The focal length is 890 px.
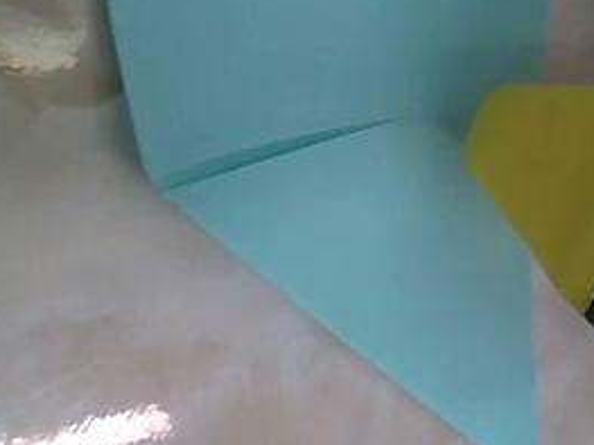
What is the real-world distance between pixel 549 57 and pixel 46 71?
0.108 meters

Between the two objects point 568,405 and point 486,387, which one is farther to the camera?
point 568,405

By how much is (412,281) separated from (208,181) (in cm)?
5.2

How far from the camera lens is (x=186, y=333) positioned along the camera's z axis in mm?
135

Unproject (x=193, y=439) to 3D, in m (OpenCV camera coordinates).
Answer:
(-0.017, 0.034, 0.141)

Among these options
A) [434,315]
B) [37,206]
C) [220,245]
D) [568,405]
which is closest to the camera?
[37,206]

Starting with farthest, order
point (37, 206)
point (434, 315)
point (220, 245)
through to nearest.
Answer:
point (434, 315)
point (220, 245)
point (37, 206)

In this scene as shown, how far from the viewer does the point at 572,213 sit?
0.126m

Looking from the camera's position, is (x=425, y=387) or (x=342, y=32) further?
(x=425, y=387)

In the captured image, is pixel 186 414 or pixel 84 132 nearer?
pixel 84 132

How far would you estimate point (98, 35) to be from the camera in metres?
0.116

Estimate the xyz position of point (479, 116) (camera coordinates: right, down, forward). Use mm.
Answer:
(33, -19, 160)

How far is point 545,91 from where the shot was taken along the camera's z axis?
13.9cm

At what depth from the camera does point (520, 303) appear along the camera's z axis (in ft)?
0.629

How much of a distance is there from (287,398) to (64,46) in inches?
2.80

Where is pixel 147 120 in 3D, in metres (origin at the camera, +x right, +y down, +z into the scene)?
(-0.021, -0.014, 0.124)

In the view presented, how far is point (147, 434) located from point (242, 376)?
0.018m

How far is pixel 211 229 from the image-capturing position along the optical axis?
134 mm

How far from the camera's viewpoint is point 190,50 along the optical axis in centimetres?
12.6

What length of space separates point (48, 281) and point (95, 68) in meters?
0.029

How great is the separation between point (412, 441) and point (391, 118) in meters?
0.066

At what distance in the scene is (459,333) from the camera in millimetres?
180

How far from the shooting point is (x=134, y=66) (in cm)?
12.1
